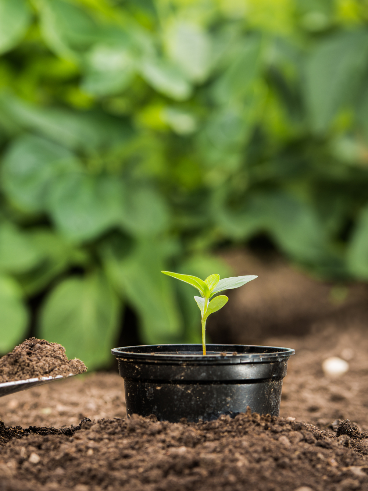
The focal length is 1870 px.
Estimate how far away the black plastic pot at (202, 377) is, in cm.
112.2
